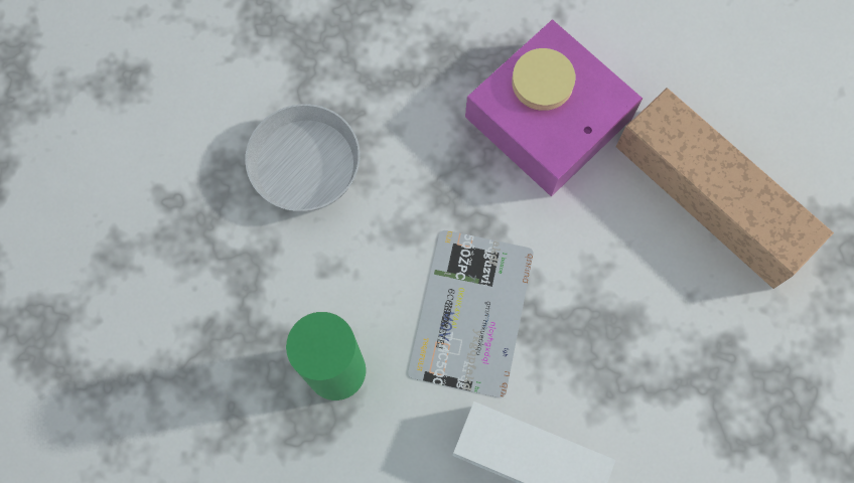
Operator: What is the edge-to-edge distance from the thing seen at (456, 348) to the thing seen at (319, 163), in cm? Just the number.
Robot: 5.7
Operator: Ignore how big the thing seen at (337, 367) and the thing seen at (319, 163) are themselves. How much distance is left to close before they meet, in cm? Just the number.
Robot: 7.2
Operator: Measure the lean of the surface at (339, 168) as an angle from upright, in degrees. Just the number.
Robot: 90
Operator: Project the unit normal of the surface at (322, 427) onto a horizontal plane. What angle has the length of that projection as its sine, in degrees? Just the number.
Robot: 0
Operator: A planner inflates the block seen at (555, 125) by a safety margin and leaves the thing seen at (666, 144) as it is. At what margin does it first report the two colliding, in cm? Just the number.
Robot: 0.5
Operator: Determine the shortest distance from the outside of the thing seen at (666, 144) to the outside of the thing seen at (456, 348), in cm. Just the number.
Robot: 8.0
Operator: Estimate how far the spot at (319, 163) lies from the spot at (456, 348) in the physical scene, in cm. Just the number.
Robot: 13.2
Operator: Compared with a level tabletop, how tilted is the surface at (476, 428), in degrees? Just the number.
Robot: 0
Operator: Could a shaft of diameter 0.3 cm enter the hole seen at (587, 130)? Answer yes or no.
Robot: Yes
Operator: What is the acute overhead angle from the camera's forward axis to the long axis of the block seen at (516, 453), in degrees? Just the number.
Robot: 67
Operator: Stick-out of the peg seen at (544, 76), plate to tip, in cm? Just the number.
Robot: 0.7
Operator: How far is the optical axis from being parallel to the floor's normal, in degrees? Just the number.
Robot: 16
